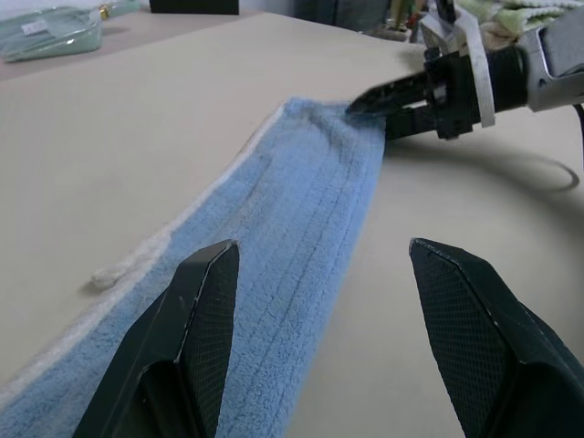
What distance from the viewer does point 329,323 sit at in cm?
17.4

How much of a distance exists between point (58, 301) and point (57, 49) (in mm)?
430

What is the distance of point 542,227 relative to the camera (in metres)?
0.26

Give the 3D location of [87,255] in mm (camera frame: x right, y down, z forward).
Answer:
(-113, 20, 198)

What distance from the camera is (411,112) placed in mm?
305

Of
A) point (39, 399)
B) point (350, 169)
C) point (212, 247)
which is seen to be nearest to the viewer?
point (212, 247)

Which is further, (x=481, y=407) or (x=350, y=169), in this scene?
(x=350, y=169)

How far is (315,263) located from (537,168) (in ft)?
0.81

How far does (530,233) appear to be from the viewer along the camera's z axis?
0.820 ft

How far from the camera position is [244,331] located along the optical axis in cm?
15.9

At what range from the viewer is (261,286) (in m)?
0.18

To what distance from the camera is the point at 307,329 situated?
0.17m

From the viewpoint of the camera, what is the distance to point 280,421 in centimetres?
13.4

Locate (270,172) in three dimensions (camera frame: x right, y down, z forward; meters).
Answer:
(-0.016, -0.035, 0.266)

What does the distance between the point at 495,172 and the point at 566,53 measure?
9.7 cm

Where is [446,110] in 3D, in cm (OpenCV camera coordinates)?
(12.1, -8.6, 28.2)

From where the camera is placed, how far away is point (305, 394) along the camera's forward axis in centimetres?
14.4

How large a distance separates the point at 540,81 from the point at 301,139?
0.18 m

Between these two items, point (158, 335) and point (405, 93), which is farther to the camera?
point (405, 93)

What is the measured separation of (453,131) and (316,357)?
222 mm

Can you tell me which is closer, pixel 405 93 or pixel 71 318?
pixel 71 318

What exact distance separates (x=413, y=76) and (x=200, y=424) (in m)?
0.30

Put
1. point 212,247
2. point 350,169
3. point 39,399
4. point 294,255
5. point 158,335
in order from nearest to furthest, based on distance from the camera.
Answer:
point 158,335, point 212,247, point 39,399, point 294,255, point 350,169
